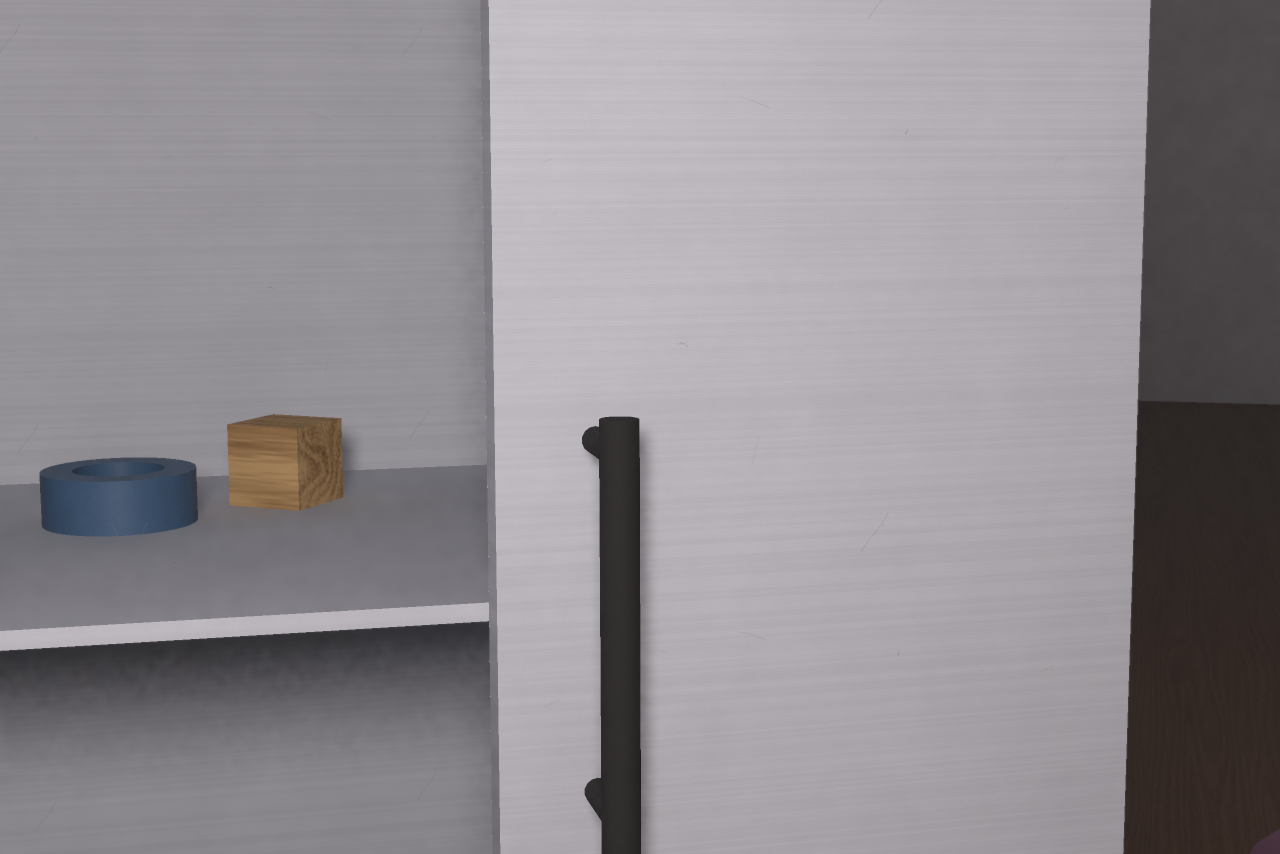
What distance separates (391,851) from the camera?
84.6 cm

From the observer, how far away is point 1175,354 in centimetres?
337.8

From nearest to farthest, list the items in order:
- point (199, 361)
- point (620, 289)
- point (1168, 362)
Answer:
point (620, 289)
point (199, 361)
point (1168, 362)

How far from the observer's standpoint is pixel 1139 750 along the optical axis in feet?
4.729

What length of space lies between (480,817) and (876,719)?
300 mm

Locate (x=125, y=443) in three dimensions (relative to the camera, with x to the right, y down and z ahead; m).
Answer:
(-0.206, 0.007, 0.797)

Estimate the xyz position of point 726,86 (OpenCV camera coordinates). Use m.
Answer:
(0.024, -0.096, 0.563)

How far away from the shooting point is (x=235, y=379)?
804 mm

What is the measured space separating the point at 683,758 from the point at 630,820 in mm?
43

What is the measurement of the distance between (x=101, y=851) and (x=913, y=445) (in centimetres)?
41.3

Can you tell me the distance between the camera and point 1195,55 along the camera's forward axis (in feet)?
10.840

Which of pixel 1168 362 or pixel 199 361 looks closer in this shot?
pixel 199 361

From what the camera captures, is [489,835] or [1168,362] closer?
[489,835]

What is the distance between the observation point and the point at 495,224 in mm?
552

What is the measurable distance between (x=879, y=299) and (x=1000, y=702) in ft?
0.430

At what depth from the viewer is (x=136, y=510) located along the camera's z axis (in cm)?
68.4

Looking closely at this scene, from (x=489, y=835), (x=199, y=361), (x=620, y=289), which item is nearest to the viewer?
(x=620, y=289)

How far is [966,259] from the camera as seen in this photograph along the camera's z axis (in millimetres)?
587

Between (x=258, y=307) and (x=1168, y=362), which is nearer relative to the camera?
(x=258, y=307)

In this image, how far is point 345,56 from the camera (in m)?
0.797

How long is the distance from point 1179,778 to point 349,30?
86.0 centimetres

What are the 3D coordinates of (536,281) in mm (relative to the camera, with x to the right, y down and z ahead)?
(-29, -41, 557)

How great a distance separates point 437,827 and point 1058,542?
1.152ft
